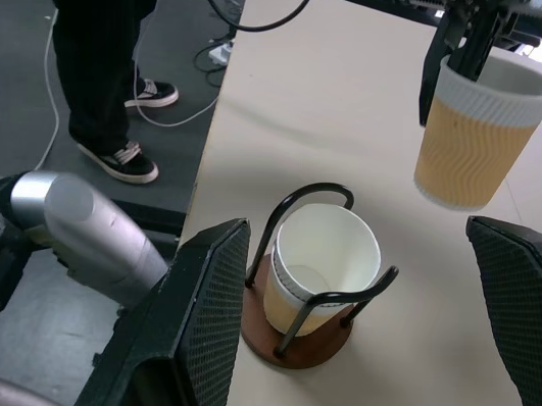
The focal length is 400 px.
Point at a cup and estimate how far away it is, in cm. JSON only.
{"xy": [481, 124], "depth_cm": 23.3}
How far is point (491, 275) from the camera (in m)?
0.092
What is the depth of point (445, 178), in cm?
26.7
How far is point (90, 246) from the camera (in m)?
0.487
